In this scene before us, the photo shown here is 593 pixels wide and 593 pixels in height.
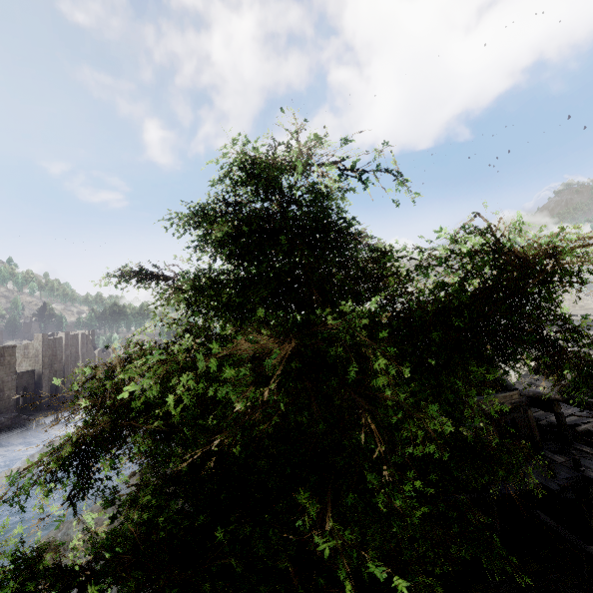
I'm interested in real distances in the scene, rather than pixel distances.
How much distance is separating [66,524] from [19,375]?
47.8 m

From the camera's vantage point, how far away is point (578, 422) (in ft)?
71.9

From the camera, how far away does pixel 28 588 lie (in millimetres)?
3607

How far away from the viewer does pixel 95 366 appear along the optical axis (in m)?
7.95

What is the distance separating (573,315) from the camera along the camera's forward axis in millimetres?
44208

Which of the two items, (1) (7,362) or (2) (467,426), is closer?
(2) (467,426)

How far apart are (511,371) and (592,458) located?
33.3m

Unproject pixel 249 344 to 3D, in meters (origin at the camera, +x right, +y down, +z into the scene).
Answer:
(-0.43, 0.44, 2.91)

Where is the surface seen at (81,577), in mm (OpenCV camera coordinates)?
(-2866, 3737, 4164)

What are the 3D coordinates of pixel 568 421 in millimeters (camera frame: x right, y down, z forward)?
(19221, 8832, 22376)

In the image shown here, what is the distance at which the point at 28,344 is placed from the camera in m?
53.7

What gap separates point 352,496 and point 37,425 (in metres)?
60.4

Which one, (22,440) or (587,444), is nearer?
(587,444)

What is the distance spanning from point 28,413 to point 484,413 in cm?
6357

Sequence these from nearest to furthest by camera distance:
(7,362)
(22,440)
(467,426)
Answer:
(467,426), (22,440), (7,362)

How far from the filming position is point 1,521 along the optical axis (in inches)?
900

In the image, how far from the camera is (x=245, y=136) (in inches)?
189

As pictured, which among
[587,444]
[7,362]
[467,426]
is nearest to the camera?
[467,426]

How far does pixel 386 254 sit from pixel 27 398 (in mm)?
64328

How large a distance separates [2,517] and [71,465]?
30.4m

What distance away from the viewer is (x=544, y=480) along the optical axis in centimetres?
1327

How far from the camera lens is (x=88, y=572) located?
406 centimetres
